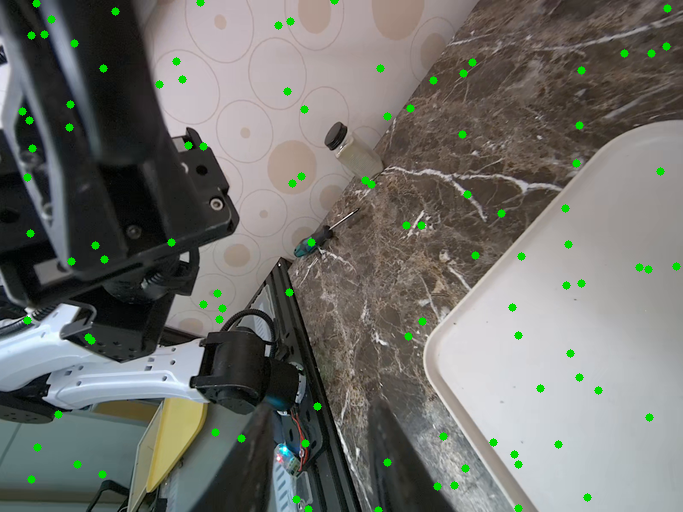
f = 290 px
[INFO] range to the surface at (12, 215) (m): 0.100
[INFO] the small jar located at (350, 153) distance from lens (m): 0.476
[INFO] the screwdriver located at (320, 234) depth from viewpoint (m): 0.544
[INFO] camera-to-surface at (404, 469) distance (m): 0.066
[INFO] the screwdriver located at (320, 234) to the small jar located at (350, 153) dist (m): 0.151
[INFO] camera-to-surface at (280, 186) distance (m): 0.601
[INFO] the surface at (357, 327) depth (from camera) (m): 0.401
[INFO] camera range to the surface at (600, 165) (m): 0.260
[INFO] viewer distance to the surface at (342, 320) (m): 0.428
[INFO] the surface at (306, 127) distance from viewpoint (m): 0.565
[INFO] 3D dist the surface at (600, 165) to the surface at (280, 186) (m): 0.494
